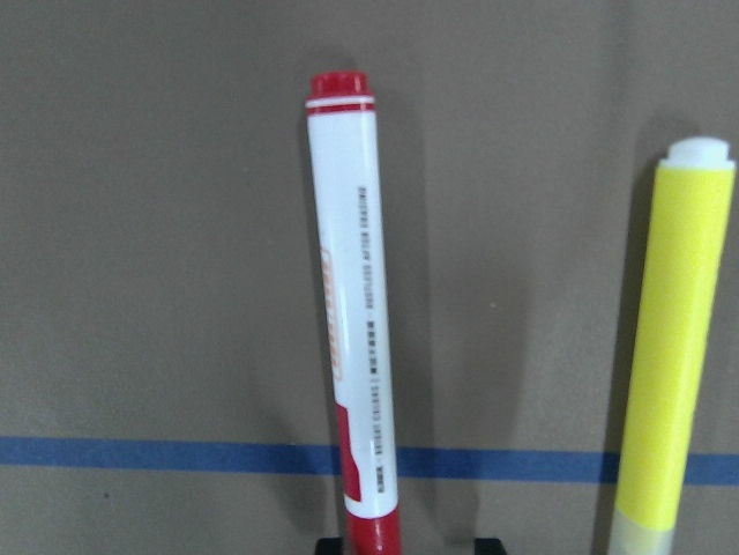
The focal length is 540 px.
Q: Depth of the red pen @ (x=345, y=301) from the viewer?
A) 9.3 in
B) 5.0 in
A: B
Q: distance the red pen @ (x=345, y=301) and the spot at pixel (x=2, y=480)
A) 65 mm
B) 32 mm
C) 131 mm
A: C
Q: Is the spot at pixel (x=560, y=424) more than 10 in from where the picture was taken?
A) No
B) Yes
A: A
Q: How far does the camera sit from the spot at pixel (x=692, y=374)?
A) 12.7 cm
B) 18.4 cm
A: A
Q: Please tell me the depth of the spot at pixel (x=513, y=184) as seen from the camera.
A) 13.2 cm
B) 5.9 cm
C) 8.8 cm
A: A
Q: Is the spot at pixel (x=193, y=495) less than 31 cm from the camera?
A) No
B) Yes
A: B
